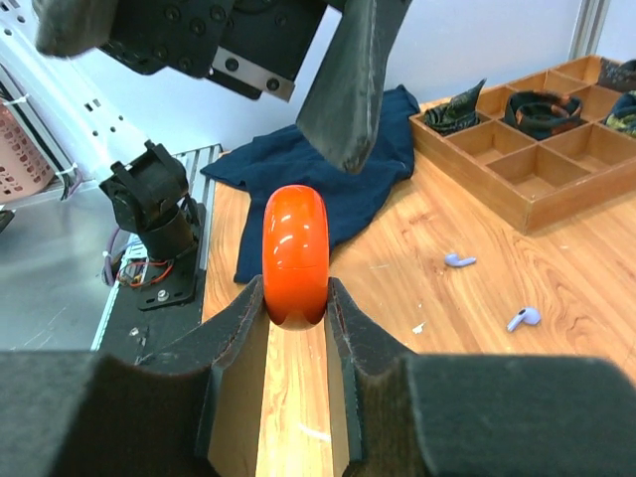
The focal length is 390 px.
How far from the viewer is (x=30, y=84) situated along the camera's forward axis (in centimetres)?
38.4

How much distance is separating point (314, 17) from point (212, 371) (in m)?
0.163

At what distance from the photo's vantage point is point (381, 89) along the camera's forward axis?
0.389 feet

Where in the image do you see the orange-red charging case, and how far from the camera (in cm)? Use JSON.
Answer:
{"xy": [295, 243], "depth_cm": 11.2}

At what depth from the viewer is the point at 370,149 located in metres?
0.111

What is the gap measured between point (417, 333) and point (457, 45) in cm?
57.8

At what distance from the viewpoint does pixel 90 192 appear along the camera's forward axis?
72.3 cm

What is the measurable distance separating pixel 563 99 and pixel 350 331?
0.572 m

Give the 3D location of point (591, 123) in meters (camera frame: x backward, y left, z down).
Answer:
(-0.495, -0.358, -0.145)

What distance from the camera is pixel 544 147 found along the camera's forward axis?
47.9 cm

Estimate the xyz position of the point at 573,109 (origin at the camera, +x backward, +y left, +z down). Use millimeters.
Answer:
(-507, -343, -167)

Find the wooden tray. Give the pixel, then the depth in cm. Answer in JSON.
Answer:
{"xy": [467, 184], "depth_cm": 51.2}

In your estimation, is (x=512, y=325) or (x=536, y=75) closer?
(x=512, y=325)

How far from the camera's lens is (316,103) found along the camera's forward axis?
0.495 feet

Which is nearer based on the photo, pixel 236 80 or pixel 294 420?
pixel 236 80

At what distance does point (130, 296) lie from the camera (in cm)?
48.6

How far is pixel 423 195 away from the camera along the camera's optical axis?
0.531 metres

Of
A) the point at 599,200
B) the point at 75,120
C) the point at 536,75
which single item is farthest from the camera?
the point at 536,75

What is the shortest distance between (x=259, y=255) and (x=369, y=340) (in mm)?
411

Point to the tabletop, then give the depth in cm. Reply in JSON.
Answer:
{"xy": [437, 329], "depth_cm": 37.2}
